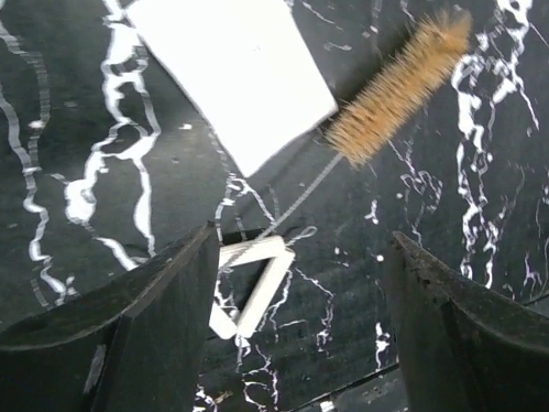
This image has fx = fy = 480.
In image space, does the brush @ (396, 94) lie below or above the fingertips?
In the photo, the brush @ (396, 94) is above the fingertips.
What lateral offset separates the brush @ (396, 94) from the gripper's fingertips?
In the left-right direction, the brush @ (396, 94) is displaced from the claw by 1.9 in right.
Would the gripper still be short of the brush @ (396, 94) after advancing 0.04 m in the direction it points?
Yes
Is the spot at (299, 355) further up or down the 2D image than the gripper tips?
In the 2D image, the spot at (299, 355) appears further down.
